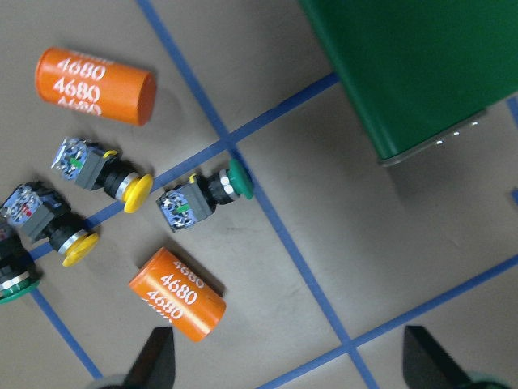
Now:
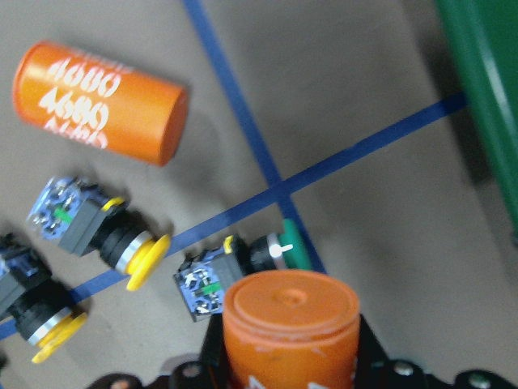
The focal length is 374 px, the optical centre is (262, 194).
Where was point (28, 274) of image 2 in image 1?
[55, 206]
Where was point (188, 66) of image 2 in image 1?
[155, 54]
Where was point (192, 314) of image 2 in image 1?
[171, 227]
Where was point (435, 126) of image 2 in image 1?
[332, 89]
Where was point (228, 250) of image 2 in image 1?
[192, 181]
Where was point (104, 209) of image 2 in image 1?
[103, 157]
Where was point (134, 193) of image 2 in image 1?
[125, 147]
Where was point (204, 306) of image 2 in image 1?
[179, 221]
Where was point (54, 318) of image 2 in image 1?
[75, 235]
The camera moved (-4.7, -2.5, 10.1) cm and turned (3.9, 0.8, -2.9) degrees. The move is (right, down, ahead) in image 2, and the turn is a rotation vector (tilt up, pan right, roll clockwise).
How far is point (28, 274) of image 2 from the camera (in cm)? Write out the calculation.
In image 1: (55, 206)
Lens distortion: small
Corrected for the turn = (55, 206) rotated by (-3.9, -0.8, 2.9) degrees = (46, 221)
Disparity in y = 221 − 274 = -53 px
Pixels from centre = 221 − 194 = 27 px
Depth = (focal length × move down − pixels from centre × move ahead) ÷ disparity = (374 × (-2.5) − 27 × 10.1) ÷ (-53) = (-935 − 272.7) ÷ (-53) = -1207.7 ÷ (-53) = 22.8 cm
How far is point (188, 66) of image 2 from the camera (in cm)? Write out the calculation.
In image 1: (155, 54)
Lens distortion: small
Corrected for the turn = (155, 54) rotated by (-3.9, -0.8, 2.9) degrees = (158, 77)
Disparity in x = 158 − 188 = -30 px
Pixels from centre = 158 − 262 = -104 px
Depth = (focal length × move right − pixels from centre × move ahead) ÷ disparity = (374 × (-4.7) − (-104) × 10.1) ÷ (-30) = (-1757.8 − (-1050.4)) ÷ (-30) = -707.4 ÷ (-30) = 23.6 cm
